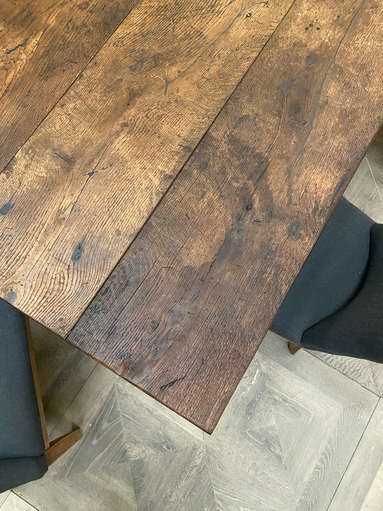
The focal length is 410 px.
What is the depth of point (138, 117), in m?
0.990
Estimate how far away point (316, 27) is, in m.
1.041
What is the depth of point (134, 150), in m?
0.975
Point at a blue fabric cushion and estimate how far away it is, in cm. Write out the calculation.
Position in the image: (327, 273)
Endpoints: (288, 339), (363, 212)
Size in the image = sqrt((363 - 288)^2 + (339 - 212)^2) = 147 px
True size ≈ 45.0 cm
Distance from the camera = focal length * true size / size in the image = 410 * 45.0 / 147 = 125.5 cm
